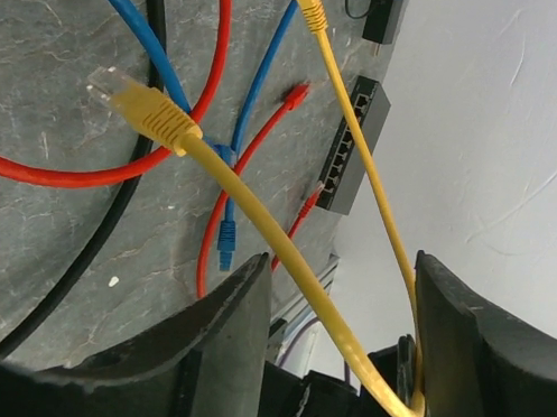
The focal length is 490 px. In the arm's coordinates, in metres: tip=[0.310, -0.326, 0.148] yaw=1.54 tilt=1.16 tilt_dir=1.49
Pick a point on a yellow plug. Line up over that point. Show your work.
Yellow plug: at (145, 107)
Going straight down, the gripper lands at: (4, 135)
Error right in the picture ≈ 0.016 m
Error up in the picture ≈ 0.024 m
Picture right, in the arm's axes = (cos(yaw), sin(yaw)) = (cos(1.54), sin(1.54)) = (0.031, 1.000)
Picture up, in the arm's axes = (-sin(yaw), cos(yaw)) = (-1.000, 0.031)
Move = error right × picture right + error up × picture up = 0.016 × (0.031, 1.000) + 0.024 × (-1.000, 0.031) = (-0.024, 0.017) m
New position = tip + move = (0.310, -0.326) + (-0.024, 0.017) = (0.286, -0.309) m
Length of the move = √((-0.024)² + 0.017²) = 0.029 m
Lined up already (within 0.02 m)? 0.029 ≥ 0.02, so no
